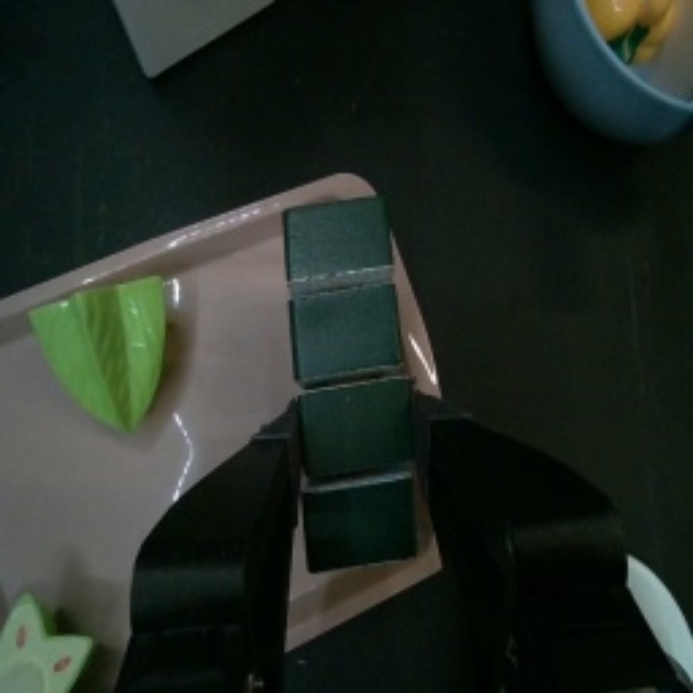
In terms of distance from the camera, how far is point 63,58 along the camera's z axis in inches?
8.05

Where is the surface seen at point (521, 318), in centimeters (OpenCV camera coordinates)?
(8.9, -1.2, 21.7)

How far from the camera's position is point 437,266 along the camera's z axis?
0.21 metres

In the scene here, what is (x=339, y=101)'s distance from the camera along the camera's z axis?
0.21 m

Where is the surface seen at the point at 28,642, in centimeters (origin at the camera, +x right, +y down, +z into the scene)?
(-11.9, 8.2, 15.7)

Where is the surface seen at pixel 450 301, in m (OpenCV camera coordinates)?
(0.052, -0.018, 0.214)

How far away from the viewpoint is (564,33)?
0.643 ft

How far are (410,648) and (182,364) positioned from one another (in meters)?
0.14

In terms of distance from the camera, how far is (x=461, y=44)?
8.88 inches

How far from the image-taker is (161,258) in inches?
7.62

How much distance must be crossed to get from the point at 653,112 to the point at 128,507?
265mm

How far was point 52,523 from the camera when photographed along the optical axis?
185 millimetres

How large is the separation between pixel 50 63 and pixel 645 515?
1.119 feet

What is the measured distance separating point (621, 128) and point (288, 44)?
0.16 metres

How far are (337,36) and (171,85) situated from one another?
0.280 ft

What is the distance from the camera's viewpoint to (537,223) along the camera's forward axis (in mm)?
222

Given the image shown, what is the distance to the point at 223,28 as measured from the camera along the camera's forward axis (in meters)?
0.20

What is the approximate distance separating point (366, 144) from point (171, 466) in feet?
0.49
